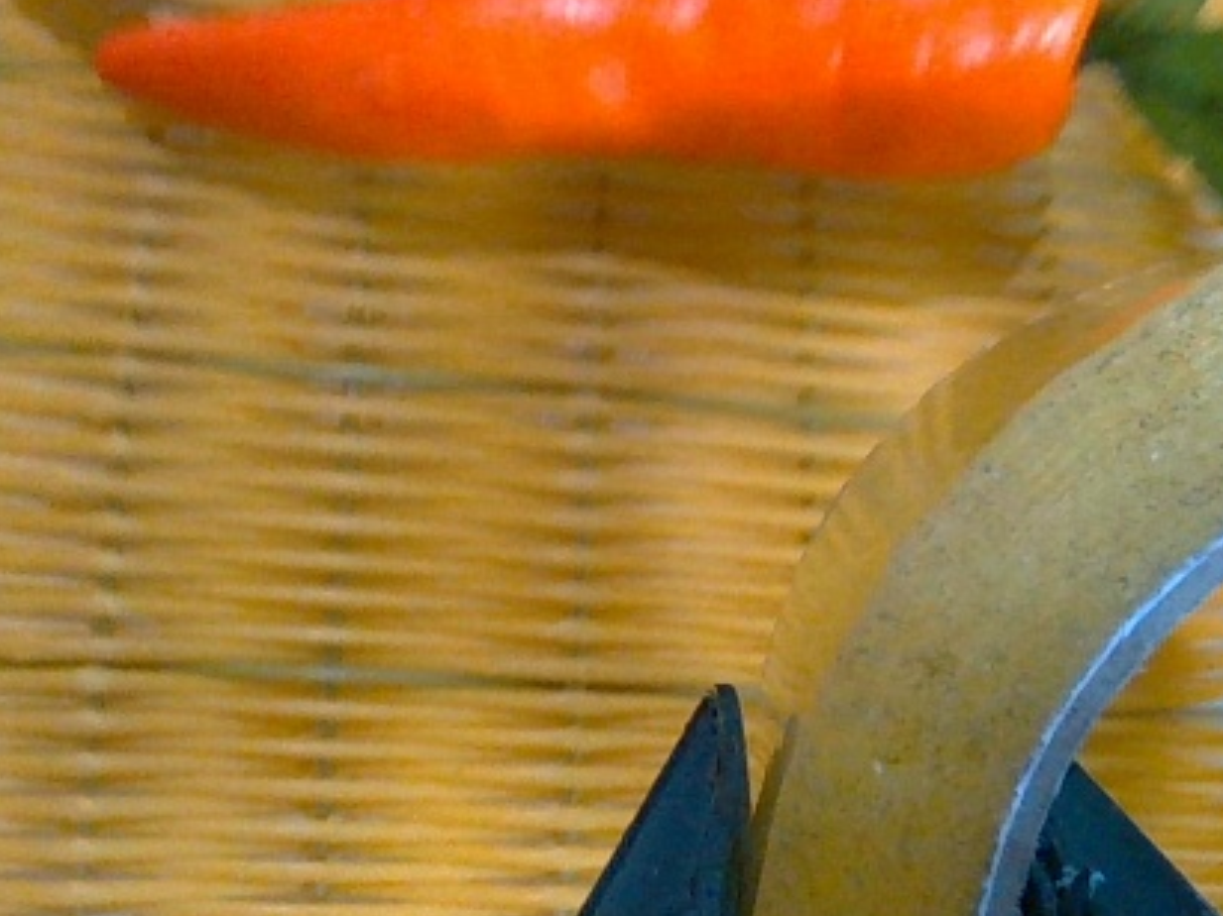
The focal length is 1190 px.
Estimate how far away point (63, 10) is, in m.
0.177
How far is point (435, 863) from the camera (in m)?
0.172
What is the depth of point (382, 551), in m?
0.176
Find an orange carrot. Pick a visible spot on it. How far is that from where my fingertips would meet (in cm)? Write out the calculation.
Where the fingertips would meet: at (846, 736), depth: about 10.2 cm
Orange carrot: at (659, 31), depth: about 16.1 cm
Forward = object depth - fingertip depth = 16.1 - 10.2 = 5.9 cm
Right of the fingertips: about -2.0 cm
Down from the fingertips: about -8.3 cm
Distance = sqrt(forward^2 + right^2 + down^2) = sqrt(5.9^2 + (-2.0)^2 + (-8.3)^2) = 10.4 cm
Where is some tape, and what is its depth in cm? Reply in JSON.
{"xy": [1132, 474], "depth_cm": 7.3}
